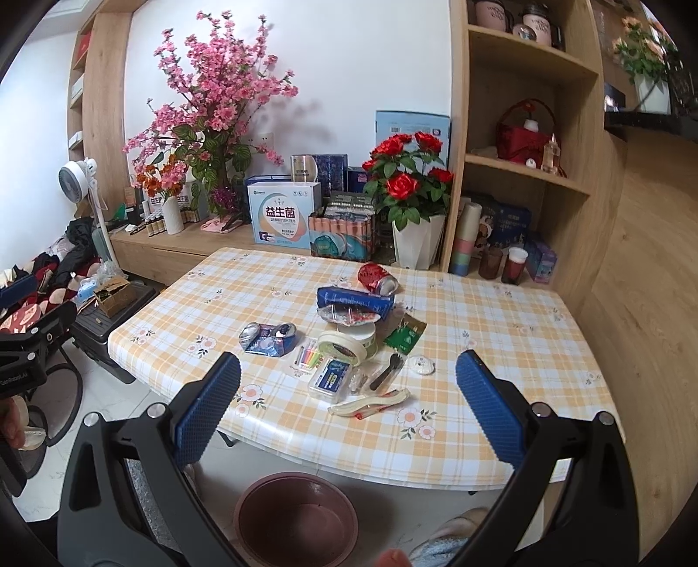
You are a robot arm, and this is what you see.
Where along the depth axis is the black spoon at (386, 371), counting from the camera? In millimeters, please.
Approximately 448 millimeters
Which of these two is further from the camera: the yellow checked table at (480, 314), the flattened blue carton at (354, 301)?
The yellow checked table
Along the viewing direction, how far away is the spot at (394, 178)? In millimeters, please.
Approximately 667 millimeters
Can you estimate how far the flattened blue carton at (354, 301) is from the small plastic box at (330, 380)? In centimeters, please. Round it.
Approximately 16 centimeters
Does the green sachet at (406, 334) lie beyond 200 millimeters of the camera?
Yes
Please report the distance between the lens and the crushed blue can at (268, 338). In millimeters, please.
Approximately 523 millimeters
